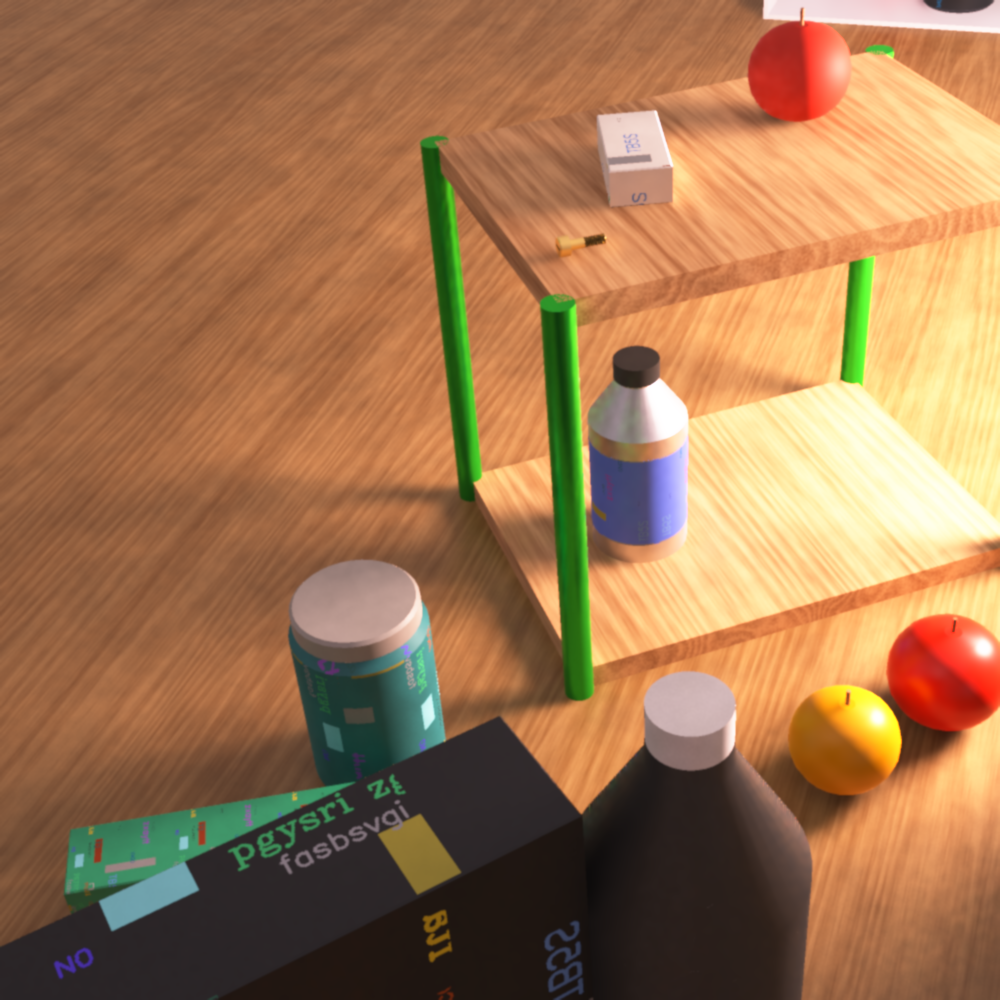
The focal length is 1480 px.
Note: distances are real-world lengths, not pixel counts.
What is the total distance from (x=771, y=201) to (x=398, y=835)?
1.599 ft

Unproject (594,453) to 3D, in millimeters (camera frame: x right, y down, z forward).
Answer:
(62, -30, 969)

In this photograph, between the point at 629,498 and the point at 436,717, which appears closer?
the point at 436,717

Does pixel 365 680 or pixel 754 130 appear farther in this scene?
pixel 754 130

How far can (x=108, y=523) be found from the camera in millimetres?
1109

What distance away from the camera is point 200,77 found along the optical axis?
1.818 meters

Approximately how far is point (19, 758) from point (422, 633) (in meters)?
0.288

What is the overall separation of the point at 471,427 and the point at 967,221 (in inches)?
15.00

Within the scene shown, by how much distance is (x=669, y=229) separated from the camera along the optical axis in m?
0.820

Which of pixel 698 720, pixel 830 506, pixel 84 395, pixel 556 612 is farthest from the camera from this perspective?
pixel 84 395

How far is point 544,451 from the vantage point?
1142mm

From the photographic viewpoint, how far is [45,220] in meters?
1.530

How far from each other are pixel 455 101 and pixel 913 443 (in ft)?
2.694

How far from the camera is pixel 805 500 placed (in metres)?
1.043

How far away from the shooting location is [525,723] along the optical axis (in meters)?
0.915

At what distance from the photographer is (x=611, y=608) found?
3.175 feet

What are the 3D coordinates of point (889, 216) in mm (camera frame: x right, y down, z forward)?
(213, -155, 813)

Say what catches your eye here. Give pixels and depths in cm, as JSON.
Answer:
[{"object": "box", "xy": [634, 159], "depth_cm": 84.2}, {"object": "bottle", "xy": [638, 462], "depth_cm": 95.1}]
